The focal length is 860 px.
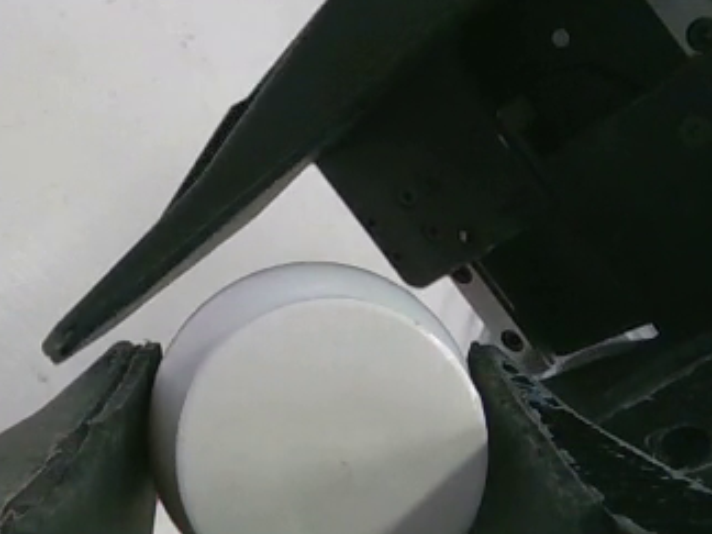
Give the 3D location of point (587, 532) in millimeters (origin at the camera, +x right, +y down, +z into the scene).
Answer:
(21, 24, 80)

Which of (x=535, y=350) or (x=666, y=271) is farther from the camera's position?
(x=535, y=350)

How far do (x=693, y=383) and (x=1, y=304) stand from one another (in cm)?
28.6

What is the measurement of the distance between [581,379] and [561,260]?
1.19 inches

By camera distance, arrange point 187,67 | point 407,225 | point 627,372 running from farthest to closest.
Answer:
1. point 187,67
2. point 407,225
3. point 627,372

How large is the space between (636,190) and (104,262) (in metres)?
0.287

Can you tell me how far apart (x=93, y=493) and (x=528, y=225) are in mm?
106

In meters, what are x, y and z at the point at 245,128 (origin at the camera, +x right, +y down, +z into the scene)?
(-0.019, -0.024, 0.147)

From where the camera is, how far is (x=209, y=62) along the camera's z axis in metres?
0.498

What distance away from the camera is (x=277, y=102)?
0.146 meters

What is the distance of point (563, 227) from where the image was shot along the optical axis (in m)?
0.170

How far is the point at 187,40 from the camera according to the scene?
49.4cm

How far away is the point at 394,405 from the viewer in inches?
4.18

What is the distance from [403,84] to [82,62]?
0.996ft

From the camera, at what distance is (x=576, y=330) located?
18.5 centimetres

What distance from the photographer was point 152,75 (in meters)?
0.462

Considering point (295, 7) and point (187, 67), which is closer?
point (187, 67)

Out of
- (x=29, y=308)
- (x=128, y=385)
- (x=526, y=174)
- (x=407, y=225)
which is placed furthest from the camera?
(x=29, y=308)

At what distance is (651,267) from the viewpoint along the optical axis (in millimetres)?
160

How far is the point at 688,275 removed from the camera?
15.6 cm

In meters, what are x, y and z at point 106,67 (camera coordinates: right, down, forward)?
(-0.130, -0.104, 0.441)

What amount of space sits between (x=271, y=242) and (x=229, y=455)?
1.208 feet

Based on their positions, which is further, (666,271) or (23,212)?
(23,212)
